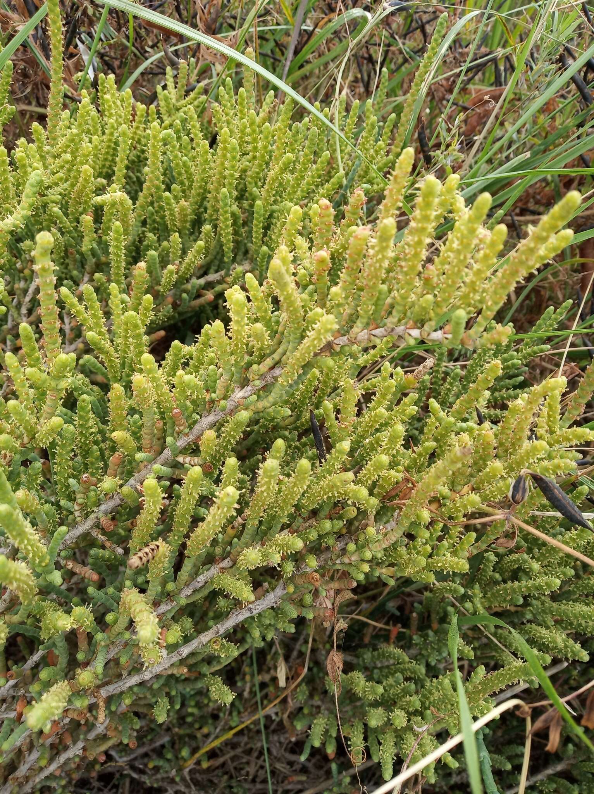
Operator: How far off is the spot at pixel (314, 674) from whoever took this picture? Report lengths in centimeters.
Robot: 32.8
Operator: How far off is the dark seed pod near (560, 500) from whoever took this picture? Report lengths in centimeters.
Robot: 26.0
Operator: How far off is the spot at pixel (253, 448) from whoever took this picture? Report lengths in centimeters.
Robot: 30.4
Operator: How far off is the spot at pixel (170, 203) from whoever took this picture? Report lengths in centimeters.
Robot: 33.2
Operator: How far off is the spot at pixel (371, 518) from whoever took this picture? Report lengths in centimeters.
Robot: 27.5
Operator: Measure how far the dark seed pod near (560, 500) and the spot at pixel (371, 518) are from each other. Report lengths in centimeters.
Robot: 6.8
